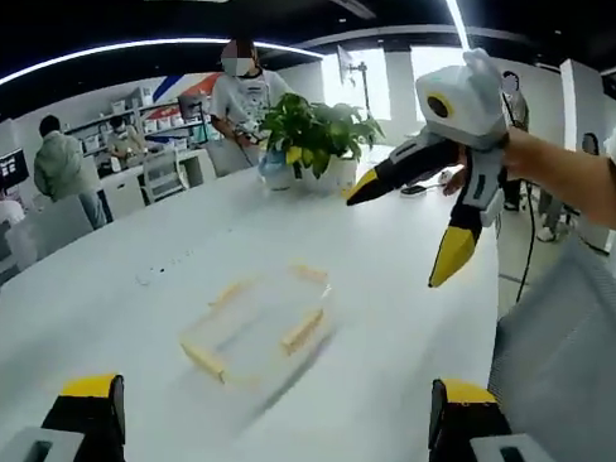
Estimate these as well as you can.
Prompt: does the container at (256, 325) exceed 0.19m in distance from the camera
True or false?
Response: true

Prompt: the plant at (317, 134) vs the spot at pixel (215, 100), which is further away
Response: spot at pixel (215, 100)

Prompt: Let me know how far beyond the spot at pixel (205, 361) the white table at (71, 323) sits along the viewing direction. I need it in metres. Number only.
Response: 0.117

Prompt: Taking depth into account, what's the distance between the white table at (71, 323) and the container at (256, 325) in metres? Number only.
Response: 0.373

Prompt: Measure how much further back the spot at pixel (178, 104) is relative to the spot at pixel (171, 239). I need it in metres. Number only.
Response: 4.155

